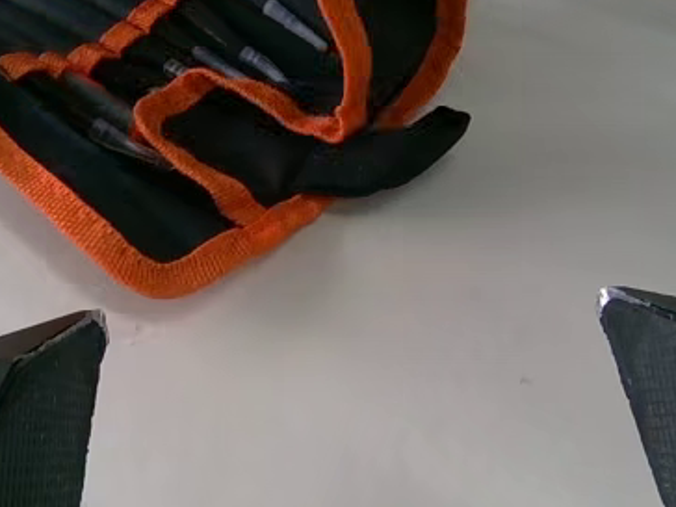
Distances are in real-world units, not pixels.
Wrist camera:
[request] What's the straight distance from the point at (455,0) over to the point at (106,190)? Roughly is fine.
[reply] 11 cm
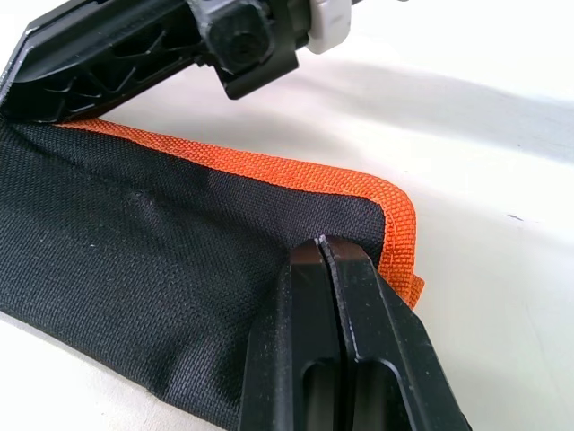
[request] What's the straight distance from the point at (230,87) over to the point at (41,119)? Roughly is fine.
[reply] 6 cm
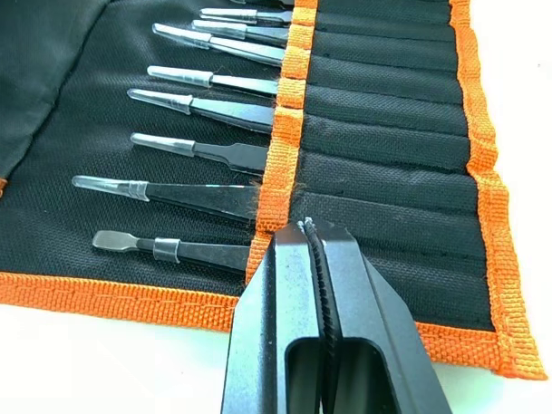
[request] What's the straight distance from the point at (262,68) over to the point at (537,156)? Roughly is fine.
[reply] 11 cm
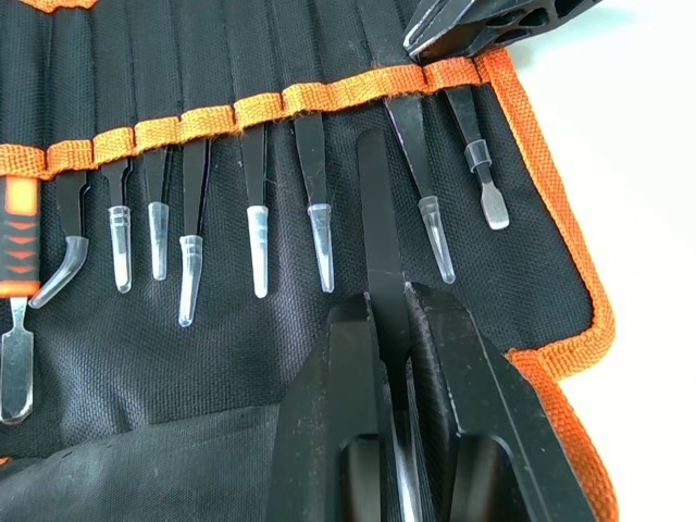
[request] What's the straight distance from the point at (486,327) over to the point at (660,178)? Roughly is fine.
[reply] 7 cm
